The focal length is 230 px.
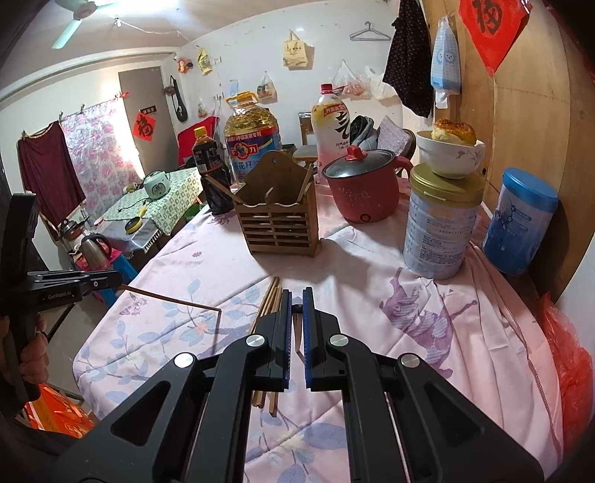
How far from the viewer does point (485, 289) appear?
11.09 inches

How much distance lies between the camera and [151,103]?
7.208ft

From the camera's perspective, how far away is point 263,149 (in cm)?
61.8

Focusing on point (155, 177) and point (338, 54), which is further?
point (338, 54)

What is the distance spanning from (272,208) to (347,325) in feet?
0.770

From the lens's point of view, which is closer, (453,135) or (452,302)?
(453,135)

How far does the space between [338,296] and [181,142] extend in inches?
124.89

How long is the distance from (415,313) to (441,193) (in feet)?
0.605

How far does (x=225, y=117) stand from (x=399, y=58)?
7.761 feet

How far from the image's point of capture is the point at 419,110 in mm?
1014

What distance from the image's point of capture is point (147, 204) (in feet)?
5.238

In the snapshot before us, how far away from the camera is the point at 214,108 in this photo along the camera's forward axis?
8.283 feet

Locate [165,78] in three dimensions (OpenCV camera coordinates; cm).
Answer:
(-188.5, -225.8, 224.6)

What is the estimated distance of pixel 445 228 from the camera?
297mm

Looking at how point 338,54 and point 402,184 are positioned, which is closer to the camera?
point 402,184

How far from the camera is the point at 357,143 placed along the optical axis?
1.105 meters

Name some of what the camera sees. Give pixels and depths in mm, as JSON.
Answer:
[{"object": "floral tablecloth", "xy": [372, 268], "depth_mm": 403}]

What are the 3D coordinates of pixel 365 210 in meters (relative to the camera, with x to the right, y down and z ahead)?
(0.145, -0.058, 0.475)
